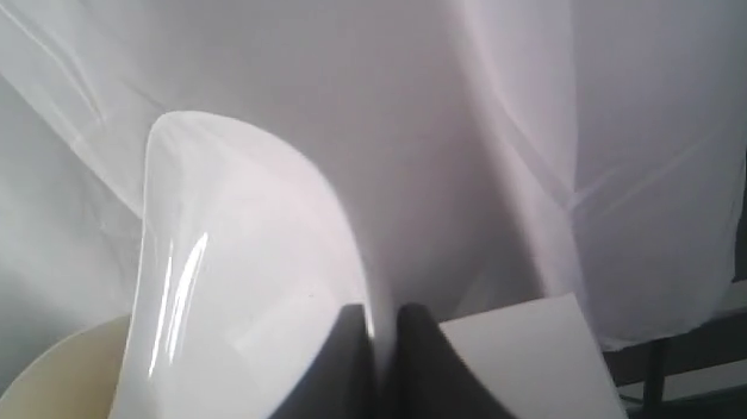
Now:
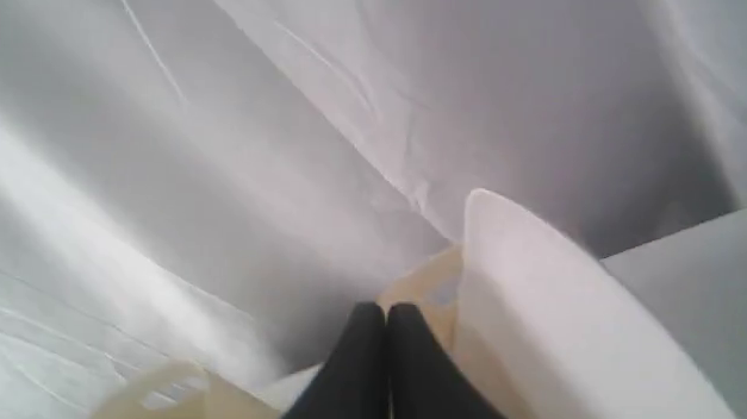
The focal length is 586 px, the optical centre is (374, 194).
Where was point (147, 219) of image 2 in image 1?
out of view
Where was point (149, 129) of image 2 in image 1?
out of view
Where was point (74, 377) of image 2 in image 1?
out of view
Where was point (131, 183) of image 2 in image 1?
out of view
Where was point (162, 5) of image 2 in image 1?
out of view
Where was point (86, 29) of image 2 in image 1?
out of view
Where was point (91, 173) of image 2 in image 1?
out of view
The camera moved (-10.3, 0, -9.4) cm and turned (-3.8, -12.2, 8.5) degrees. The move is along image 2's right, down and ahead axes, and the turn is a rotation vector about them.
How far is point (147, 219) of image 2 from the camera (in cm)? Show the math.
Same point in image 1: out of view, so can't triangulate
Depth ≈ 53.0 cm
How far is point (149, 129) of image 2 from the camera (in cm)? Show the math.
Same point in image 1: out of view, so can't triangulate
Depth ≈ 47.2 cm
